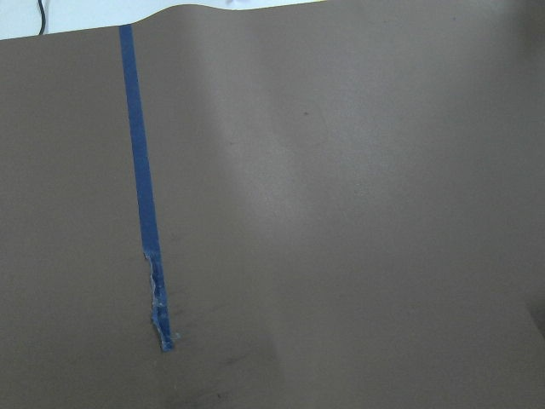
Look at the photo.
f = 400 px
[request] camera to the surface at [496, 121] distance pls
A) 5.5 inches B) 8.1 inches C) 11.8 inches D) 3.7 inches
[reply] C
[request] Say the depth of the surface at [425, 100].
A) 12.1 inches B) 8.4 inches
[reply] A
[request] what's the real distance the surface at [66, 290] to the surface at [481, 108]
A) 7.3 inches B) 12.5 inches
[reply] B
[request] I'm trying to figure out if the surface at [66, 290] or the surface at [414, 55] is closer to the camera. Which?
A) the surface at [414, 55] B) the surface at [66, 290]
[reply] B
